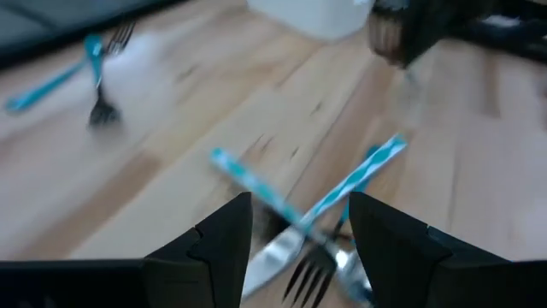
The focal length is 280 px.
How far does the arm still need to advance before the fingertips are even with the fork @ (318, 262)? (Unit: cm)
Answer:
Around 5 cm
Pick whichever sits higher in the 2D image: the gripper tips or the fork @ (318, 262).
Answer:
The gripper tips
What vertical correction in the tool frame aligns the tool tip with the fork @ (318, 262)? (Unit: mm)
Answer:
75 mm down
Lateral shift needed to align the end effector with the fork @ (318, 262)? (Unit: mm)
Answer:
18 mm right
